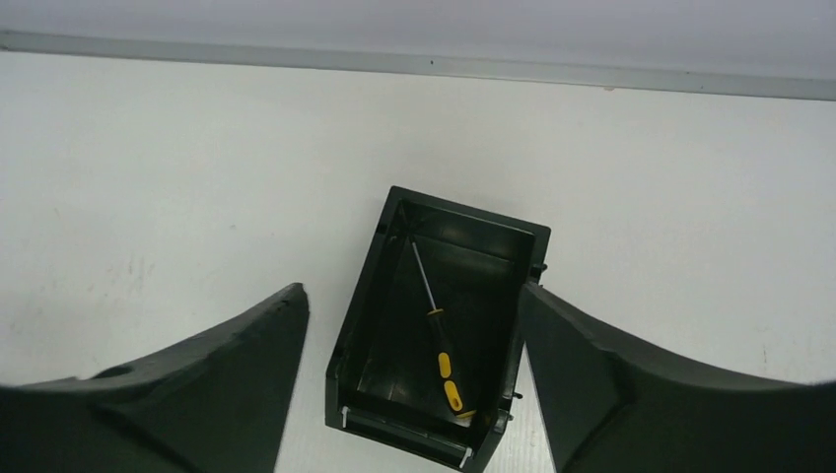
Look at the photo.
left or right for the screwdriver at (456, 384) Right, judging by the image.
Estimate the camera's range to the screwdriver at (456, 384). The screwdriver at (456, 384) sits about 33.0 centimeters away.
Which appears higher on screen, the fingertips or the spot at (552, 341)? The fingertips are higher in the 2D image.
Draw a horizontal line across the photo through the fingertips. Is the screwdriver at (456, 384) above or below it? In the photo, the screwdriver at (456, 384) is below the fingertips.
